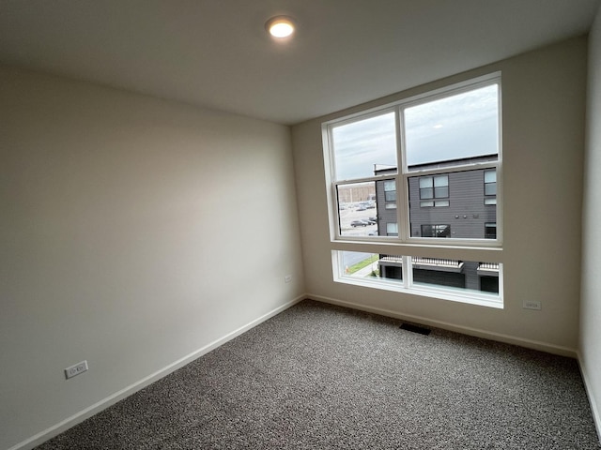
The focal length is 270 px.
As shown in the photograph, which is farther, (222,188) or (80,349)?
(222,188)

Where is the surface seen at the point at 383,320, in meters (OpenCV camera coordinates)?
(1.01, 1.16, 3.32)

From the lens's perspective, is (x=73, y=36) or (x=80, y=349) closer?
(x=73, y=36)

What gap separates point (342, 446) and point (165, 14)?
273 cm

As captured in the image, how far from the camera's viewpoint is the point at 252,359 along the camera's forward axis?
2719 mm

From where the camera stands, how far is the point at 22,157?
6.16 feet

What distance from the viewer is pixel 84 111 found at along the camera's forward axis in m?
2.15

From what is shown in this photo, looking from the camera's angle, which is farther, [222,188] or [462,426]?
[222,188]

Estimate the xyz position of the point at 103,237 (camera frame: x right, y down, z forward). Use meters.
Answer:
(-1.62, 0.10, 2.23)

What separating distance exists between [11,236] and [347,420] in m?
2.61

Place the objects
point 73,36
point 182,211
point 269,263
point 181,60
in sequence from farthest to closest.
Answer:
point 269,263 → point 182,211 → point 181,60 → point 73,36

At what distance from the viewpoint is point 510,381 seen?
2.12 meters

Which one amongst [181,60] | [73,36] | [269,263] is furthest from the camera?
[269,263]

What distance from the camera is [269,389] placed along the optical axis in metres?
2.26

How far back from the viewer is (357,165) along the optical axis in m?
3.60

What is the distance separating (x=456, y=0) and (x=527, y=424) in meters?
2.62

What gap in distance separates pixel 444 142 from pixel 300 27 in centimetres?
196

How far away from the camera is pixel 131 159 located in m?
2.40

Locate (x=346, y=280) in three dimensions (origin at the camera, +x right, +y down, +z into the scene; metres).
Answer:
(0.65, 0.80, 3.87)

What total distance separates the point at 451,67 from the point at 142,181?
2967mm

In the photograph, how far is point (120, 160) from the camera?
7.66 ft

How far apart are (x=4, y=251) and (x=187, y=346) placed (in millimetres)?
1651

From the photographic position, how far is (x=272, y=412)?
2.01 meters
